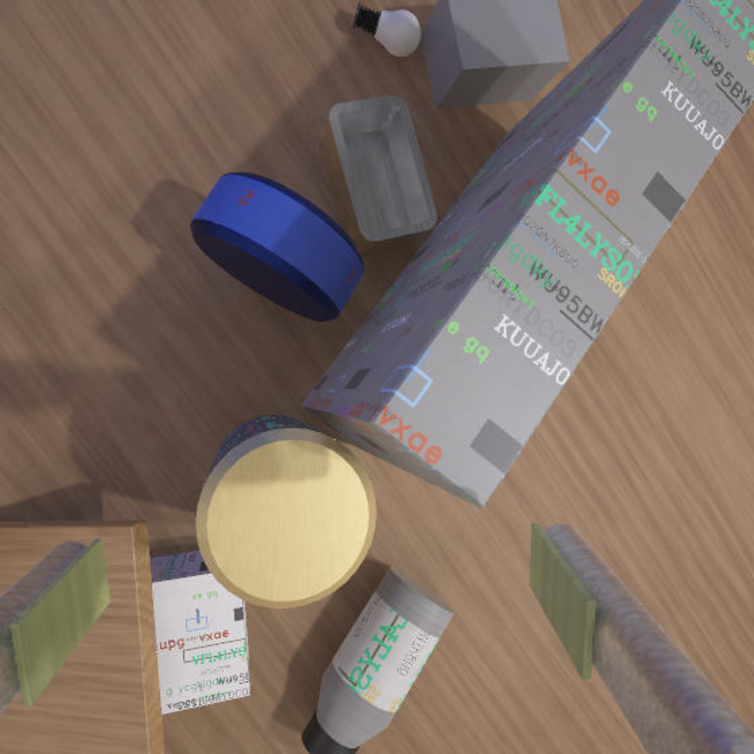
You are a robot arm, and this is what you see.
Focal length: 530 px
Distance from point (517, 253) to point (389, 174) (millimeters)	198
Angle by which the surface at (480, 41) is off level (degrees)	0
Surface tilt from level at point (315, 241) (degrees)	19
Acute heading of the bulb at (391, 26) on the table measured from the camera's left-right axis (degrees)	13
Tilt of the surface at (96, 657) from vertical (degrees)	60
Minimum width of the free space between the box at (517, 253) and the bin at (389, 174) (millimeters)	5
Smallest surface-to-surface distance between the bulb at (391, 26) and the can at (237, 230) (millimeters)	133
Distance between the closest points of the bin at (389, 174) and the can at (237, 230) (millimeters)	17
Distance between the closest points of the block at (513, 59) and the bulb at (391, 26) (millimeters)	6
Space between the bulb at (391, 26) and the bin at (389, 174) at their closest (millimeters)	42
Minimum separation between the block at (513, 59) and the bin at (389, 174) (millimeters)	36
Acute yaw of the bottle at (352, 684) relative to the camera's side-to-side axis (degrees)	55
